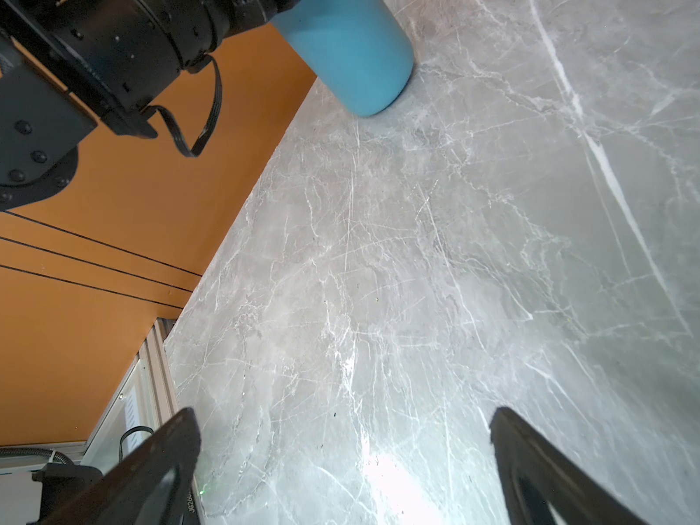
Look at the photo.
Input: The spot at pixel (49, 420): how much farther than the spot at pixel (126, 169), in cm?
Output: about 9.0 cm
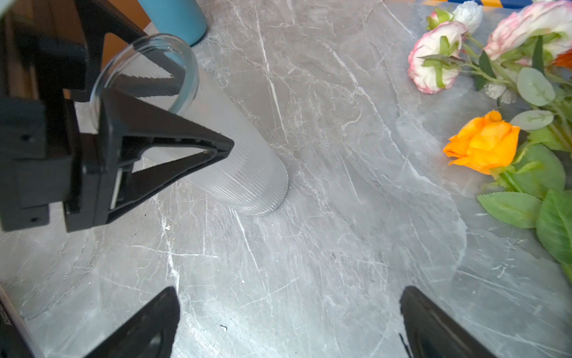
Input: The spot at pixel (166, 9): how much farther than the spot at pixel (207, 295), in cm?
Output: about 12.4 cm
